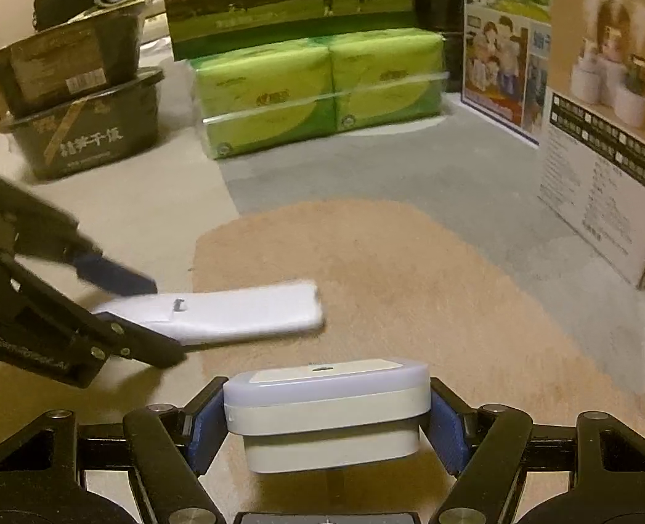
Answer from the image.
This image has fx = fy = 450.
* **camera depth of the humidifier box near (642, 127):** 215 millimetres
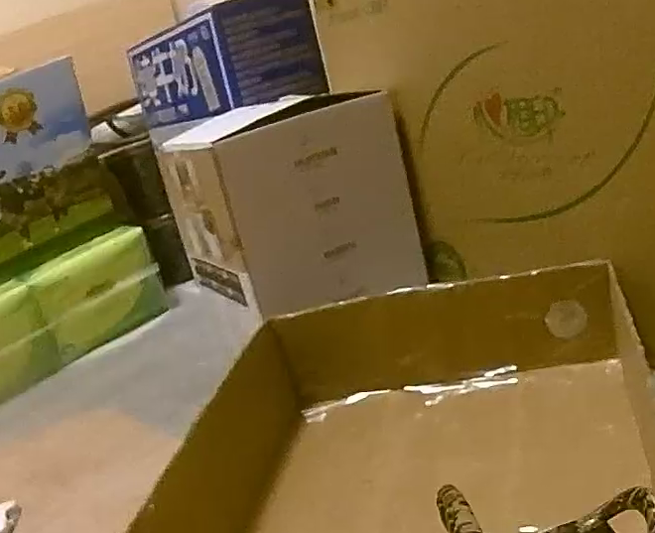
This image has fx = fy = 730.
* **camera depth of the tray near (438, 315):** 439 millimetres
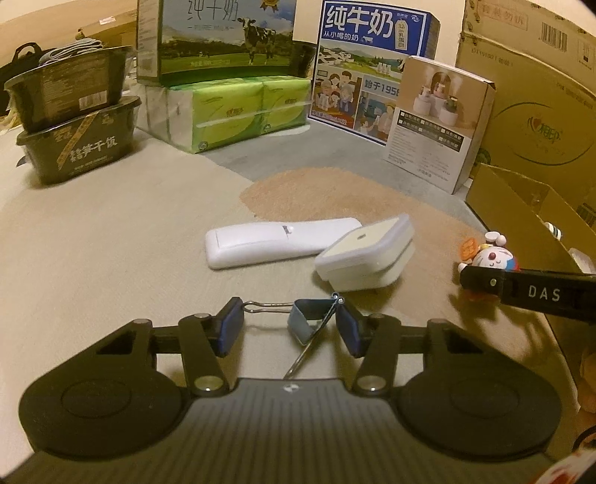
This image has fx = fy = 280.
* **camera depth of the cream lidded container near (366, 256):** 163 millimetres
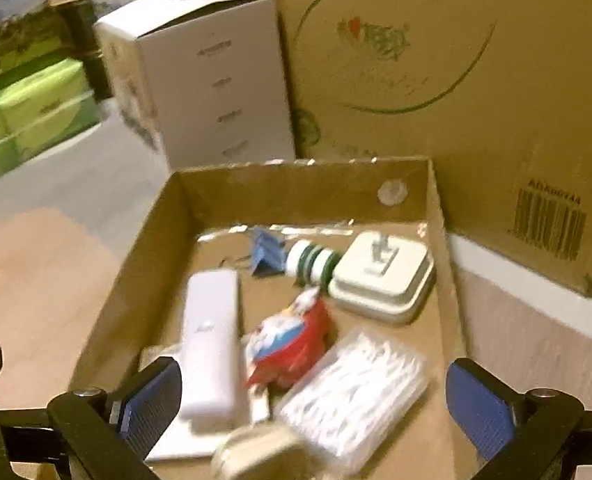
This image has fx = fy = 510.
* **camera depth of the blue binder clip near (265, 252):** 407 millimetres
